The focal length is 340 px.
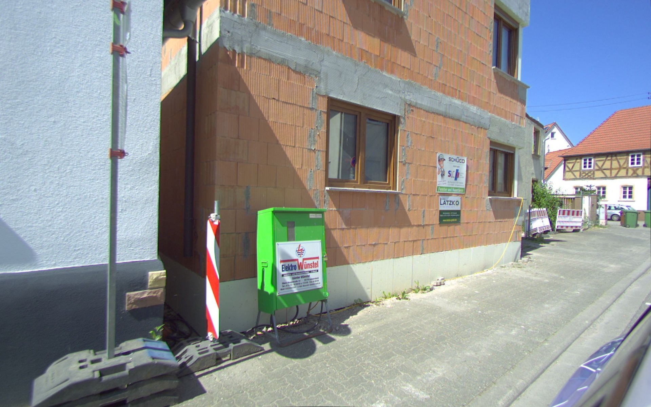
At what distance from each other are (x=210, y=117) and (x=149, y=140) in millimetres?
1058

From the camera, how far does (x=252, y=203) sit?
12.6 feet

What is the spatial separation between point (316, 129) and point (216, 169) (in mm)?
1426

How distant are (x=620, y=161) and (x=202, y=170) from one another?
1649 inches

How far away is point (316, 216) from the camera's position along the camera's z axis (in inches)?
174

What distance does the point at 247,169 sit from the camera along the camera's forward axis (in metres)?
3.79

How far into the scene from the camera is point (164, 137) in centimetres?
315

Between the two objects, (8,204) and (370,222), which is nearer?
(8,204)

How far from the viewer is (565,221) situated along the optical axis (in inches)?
623

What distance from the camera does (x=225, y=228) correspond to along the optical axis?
12.0 ft

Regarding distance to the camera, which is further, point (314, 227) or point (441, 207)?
point (441, 207)

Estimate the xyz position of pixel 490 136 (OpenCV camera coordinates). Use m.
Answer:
(3.66, -1.31, 7.28)

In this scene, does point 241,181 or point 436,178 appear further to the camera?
point 436,178

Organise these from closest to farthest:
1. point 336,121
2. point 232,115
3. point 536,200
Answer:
point 232,115 → point 336,121 → point 536,200

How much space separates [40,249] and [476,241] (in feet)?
23.0

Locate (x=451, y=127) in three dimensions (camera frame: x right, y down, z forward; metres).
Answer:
(2.45, -1.30, 6.33)

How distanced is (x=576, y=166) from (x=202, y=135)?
42.9 metres

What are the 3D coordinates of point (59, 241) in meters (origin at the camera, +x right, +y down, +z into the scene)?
(-1.86, 0.29, 2.39)

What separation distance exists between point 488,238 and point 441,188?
2.14 meters

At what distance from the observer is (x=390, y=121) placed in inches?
211

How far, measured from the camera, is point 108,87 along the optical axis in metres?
2.56

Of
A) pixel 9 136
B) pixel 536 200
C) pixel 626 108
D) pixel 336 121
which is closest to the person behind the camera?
pixel 9 136

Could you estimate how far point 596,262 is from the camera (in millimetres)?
8138
